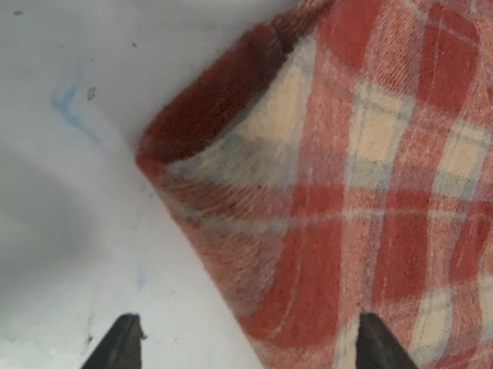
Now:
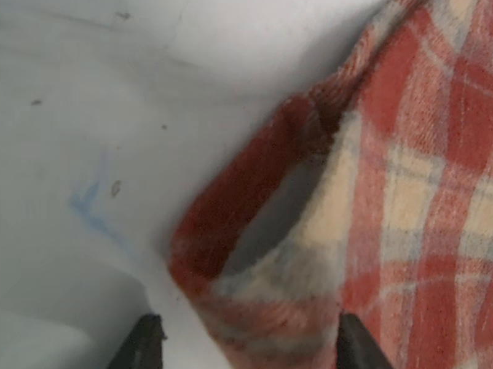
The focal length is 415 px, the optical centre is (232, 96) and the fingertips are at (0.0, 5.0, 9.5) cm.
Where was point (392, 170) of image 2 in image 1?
[359, 104]
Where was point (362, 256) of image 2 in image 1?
[320, 170]
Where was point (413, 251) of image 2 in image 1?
[382, 181]
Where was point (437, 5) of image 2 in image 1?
out of view
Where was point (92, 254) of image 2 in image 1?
[70, 148]
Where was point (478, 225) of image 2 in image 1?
[454, 166]
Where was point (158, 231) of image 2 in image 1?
[130, 132]
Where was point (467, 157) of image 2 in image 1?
[440, 99]
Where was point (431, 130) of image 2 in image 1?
[402, 70]
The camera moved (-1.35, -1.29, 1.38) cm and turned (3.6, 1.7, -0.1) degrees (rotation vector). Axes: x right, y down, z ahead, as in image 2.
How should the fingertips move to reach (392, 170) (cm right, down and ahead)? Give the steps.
Same point in image 1: (359, 104)
Lens distortion: small
Without the rotation = (359, 104) rotated by (-3.6, -1.7, 0.1) degrees = (346, 130)
Parallax in x = 346 - 392 = -46 px
Pixels from centre = 346 - 232 = 114 px
Depth = (focal length * move right - pixels from centre * move ahead) / parallax = (415 * (-1.35) - 114 * 1.38) / (-46) = (-560.25 - 157.32) / (-46) = -717.57 / (-46) = 15.6 cm
Right of the camera: about 6.0 cm
Down from the camera: about 2.6 cm
From the fingertips = (right, down, depth) - fingertips = (6.0, 2.6, 15.6) - (0.0, 5.0, 9.5) = (6.0, -2.4, 6.1) cm
Between the fingers? no
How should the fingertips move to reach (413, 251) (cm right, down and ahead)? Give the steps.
Same point in image 1: (382, 181)
Lens distortion: small
Without the rotation = (382, 181) rotated by (-3.6, -1.7, 0.1) degrees = (370, 208)
Parallax in x = 370 - 413 = -43 px
Pixels from centre = 370 - 232 = 138 px
Depth = (focal length * move right - pixels from centre * move ahead) / parallax = (415 * (-1.35) - 138 * 1.38) / (-43) = (-560.25 - 190.44) / (-43) = -750.69 / (-43) = 17.5 cm
Right of the camera: about 7.6 cm
Down from the camera: about 6.1 cm
From the fingertips = (right, down, depth) - fingertips = (7.6, 6.1, 17.5) - (0.0, 5.0, 9.5) = (7.6, 1.1, 8.0) cm
Between the fingers? no
